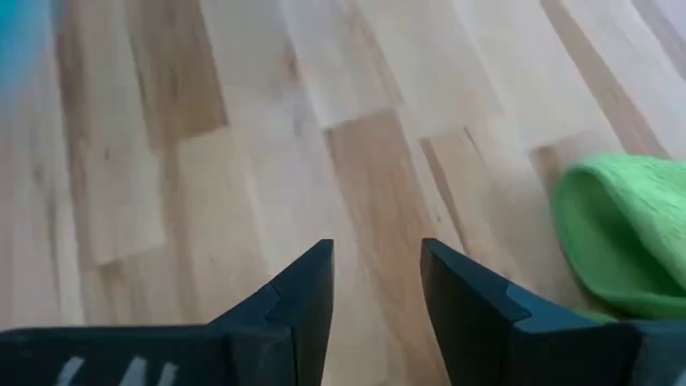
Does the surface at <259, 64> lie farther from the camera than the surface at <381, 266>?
yes

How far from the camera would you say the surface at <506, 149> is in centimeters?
16.6

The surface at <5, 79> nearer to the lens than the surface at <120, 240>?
no

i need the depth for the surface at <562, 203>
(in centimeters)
15.2

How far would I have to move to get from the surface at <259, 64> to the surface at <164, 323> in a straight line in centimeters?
13.8

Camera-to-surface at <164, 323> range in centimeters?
15.6

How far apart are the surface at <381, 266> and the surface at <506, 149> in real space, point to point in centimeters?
8.2

